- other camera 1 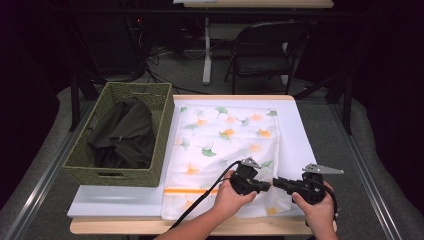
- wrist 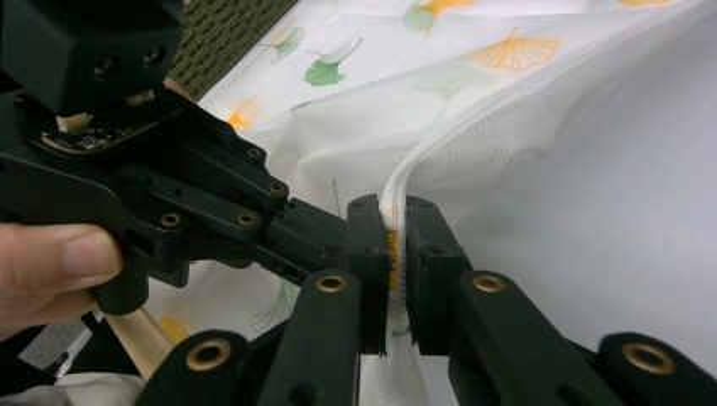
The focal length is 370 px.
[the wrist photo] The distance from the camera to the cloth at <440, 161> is 12.6cm.
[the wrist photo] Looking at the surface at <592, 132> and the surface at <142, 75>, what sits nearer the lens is the surface at <142, 75>.
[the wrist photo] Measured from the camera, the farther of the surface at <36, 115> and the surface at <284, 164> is the surface at <284, 164>.
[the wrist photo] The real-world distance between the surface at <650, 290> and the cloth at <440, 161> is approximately 9.1cm.
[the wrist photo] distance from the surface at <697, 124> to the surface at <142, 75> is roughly 22.7cm
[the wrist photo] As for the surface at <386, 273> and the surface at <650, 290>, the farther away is the surface at <650, 290>.
